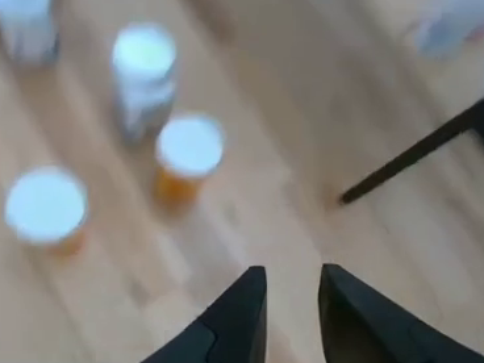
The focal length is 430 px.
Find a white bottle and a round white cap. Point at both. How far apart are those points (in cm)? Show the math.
White bottle: pixel (145, 45), depth: about 28.4 cm
Round white cap: pixel (191, 141), depth: about 30.7 cm
Difference in the image plane: about 6.6 cm
Depth difference = 30.7 - 28.4 = 2.3 cm
Distance = sqrt(difference in the image plane^2 + depth difference^2) = sqrt(6.6^2 + 2.3^2) = 7.0 cm
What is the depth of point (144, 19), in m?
0.387
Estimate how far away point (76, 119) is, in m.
0.341
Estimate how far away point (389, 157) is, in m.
0.438
